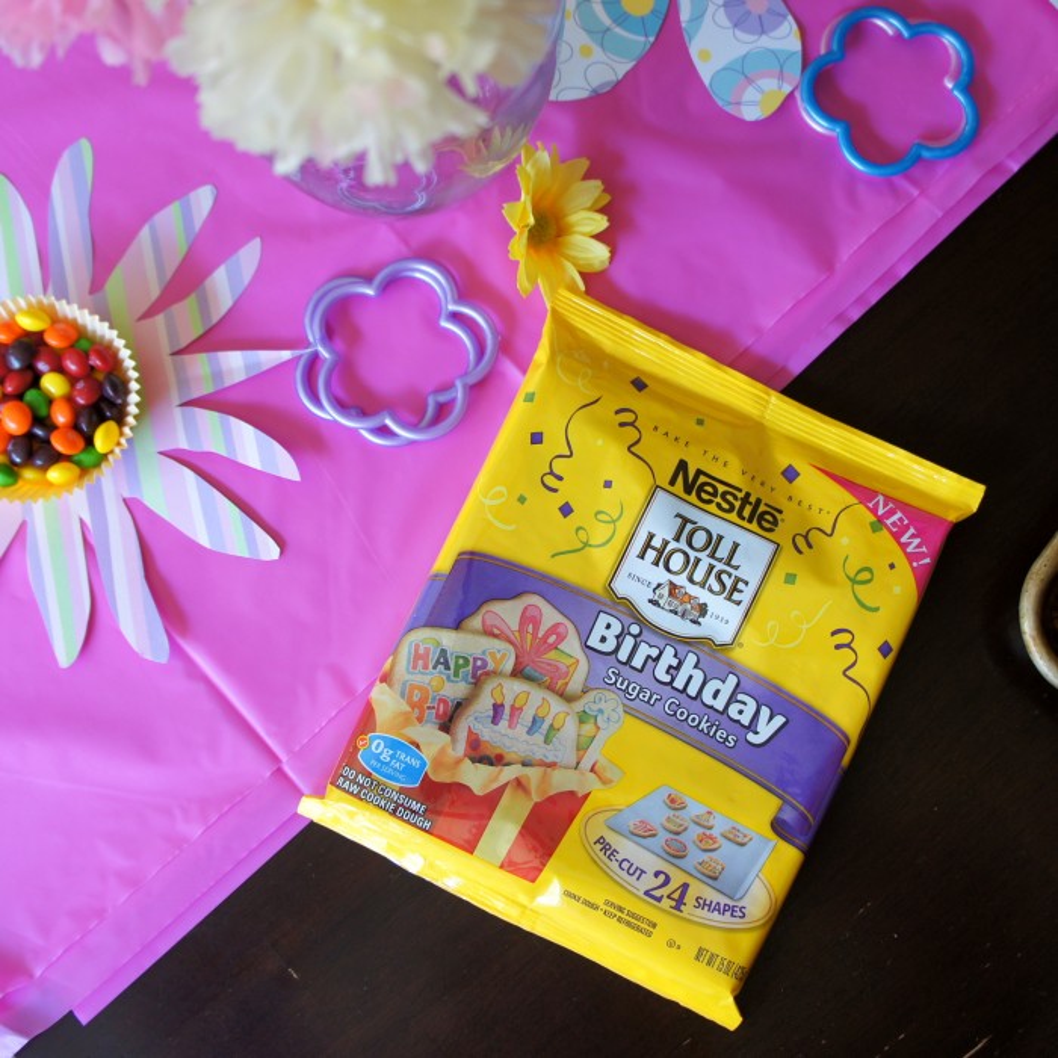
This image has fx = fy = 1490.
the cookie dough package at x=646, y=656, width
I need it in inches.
6.2in
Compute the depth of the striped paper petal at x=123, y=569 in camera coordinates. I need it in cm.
52.9cm
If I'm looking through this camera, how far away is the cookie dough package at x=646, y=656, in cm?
52.0cm
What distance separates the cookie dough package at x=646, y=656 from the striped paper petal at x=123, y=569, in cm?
18.8cm
